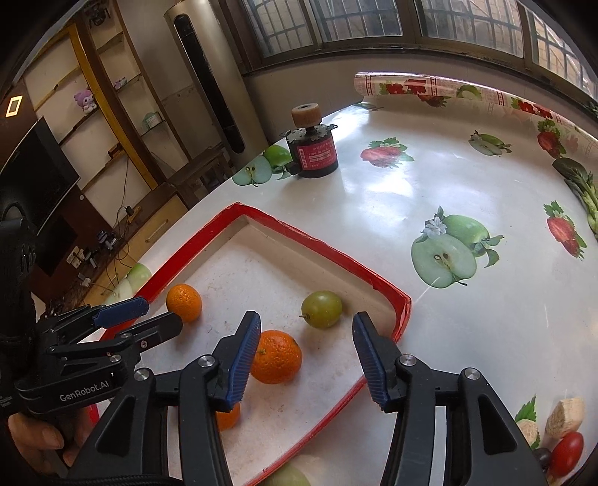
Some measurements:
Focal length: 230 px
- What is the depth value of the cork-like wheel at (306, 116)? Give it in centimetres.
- That's 22.4 centimetres.
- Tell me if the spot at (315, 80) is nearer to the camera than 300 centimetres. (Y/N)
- Y.
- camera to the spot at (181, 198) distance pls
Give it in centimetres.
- Roughly 146.2 centimetres.
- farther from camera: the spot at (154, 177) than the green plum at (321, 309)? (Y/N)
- Y.
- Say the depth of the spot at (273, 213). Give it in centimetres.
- That's 26.0 centimetres.
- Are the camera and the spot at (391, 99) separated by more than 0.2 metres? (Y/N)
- Y.
